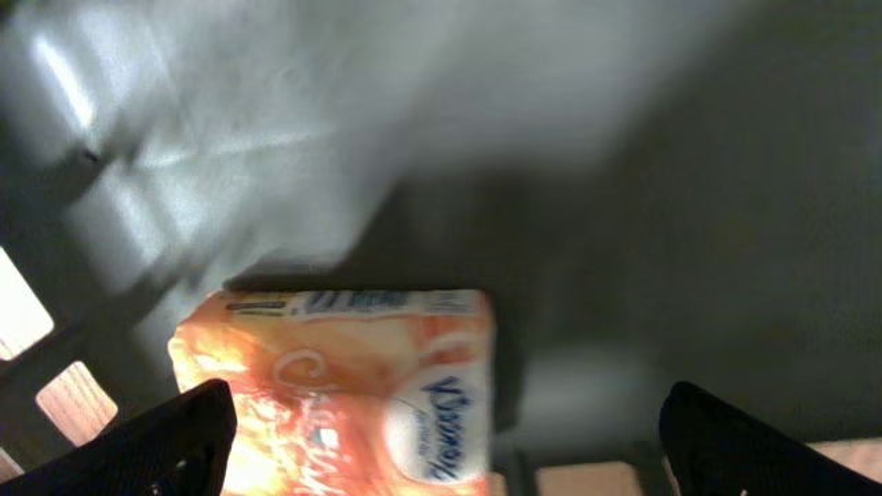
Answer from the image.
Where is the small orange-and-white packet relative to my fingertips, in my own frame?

0.020 meters left, 0.004 meters up, 0.008 meters forward

